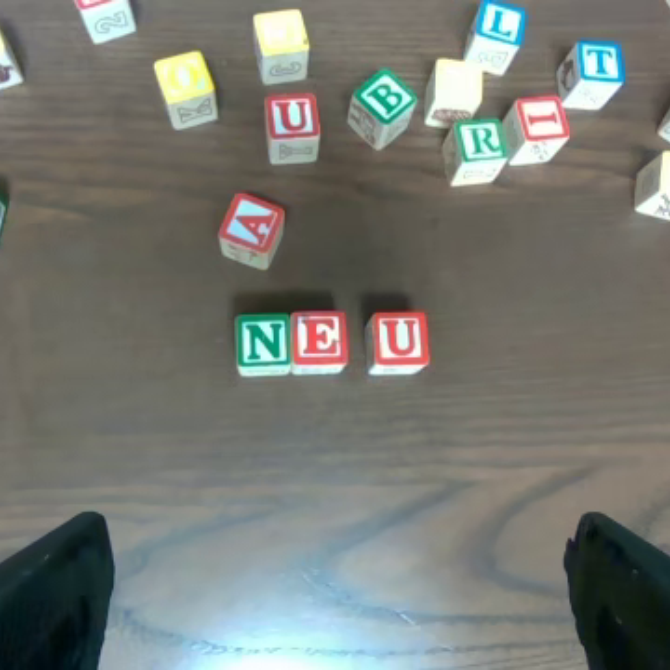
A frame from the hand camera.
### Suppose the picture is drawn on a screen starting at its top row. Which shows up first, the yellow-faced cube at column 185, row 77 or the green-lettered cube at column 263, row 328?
The yellow-faced cube

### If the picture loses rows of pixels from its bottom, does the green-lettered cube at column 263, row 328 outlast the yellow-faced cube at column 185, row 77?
No

